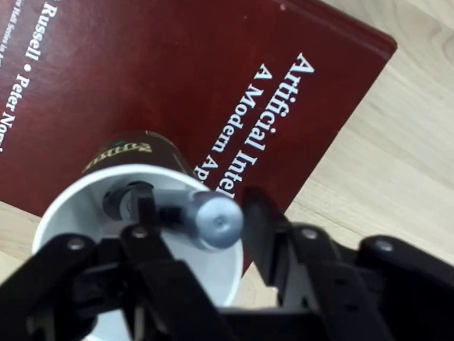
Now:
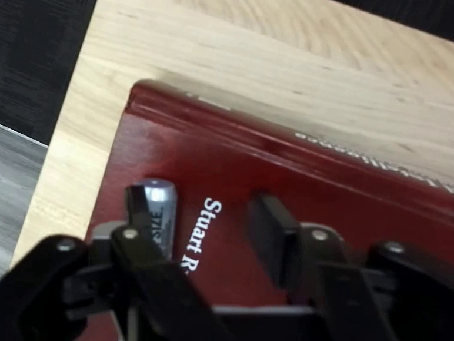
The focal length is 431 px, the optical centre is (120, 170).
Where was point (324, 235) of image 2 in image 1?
on the gripper
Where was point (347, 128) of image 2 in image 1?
out of view
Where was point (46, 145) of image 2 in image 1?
out of view
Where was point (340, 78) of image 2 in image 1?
out of view
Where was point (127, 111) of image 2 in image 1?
out of view
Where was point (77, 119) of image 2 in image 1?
out of view
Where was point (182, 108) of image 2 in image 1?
out of view
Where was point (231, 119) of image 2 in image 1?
out of view
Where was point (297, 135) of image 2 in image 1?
out of view
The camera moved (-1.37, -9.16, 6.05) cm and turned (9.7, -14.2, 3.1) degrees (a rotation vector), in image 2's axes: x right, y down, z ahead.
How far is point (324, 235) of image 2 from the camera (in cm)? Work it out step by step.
Same point in image 1: it moves with the camera, so can't triangulate
Estimated depth ≈ 12.6 cm
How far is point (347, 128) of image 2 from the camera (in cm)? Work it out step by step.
Same point in image 1: out of view, so can't triangulate
Estimated depth ≈ 20.9 cm
